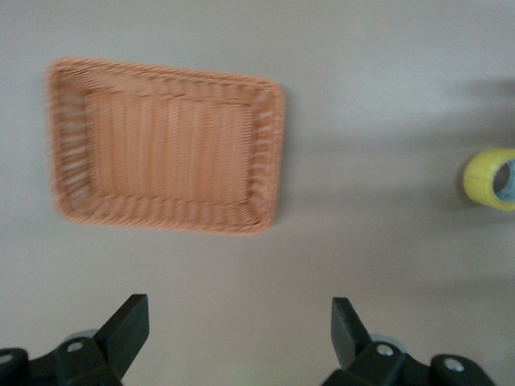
If the robot turns its camera a little to the right, does the tape move toward the middle of the view?
yes
The tape would vanish from the frame earliest under a pan in which direction, right or left?
left
